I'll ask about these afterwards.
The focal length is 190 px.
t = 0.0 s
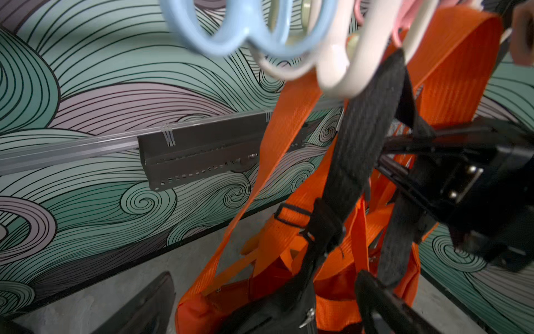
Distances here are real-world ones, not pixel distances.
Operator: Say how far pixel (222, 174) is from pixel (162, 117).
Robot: Roughly 25.4 centimetres.
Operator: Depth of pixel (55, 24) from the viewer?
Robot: About 30.2 centimetres from the camera.
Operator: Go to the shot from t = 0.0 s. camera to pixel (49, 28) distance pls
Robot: The camera is 30.1 centimetres from pixel (49, 28).
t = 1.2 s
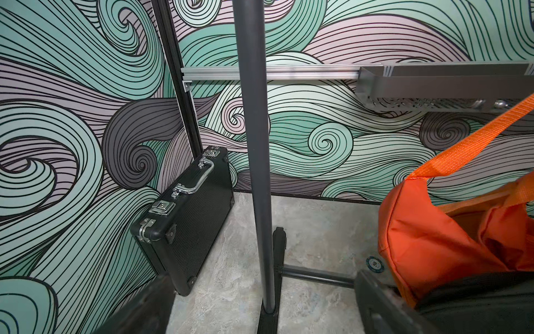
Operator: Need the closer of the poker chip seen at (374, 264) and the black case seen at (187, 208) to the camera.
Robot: The black case is in front.
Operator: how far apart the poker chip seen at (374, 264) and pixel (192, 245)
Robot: It comes to 45.0 centimetres.
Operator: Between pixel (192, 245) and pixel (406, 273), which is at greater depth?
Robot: That would be pixel (192, 245).
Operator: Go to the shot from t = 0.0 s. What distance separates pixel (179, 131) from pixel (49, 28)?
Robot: Roughly 24.5 centimetres.
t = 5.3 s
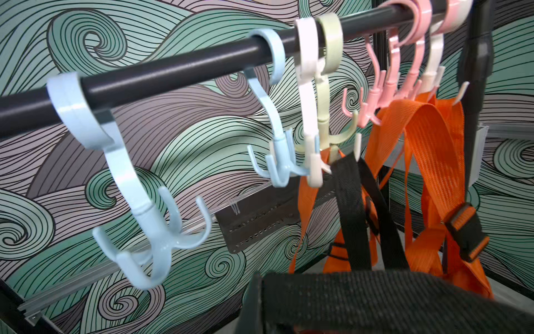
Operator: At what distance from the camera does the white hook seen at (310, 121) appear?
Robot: Maybe 17.5 centimetres.
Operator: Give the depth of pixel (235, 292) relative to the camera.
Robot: It's roughly 70.7 centimetres from the lens.
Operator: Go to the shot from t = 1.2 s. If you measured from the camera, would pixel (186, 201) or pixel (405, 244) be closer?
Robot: Pixel (405, 244).
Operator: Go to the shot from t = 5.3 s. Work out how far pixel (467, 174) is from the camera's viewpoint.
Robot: Close to 29.1 centimetres.
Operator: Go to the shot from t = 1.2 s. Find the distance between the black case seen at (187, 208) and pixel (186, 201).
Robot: About 1.5 centimetres, straight-line.
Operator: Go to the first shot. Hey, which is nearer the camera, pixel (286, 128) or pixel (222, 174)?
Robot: Pixel (286, 128) is the nearer one.
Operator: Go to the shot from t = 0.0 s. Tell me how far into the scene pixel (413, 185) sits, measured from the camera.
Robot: 15.6 centimetres or so.
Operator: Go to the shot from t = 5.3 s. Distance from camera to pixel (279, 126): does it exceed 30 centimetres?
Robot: No
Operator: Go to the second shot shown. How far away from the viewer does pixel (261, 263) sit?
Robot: 27.3 centimetres, roughly.
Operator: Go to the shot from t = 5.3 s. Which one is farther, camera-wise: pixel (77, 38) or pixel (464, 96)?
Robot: Pixel (77, 38) is further away.
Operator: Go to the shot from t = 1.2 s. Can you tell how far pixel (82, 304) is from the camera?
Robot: Depth: 34.0 centimetres.
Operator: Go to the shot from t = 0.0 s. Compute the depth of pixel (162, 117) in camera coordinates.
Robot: About 45.4 centimetres from the camera.
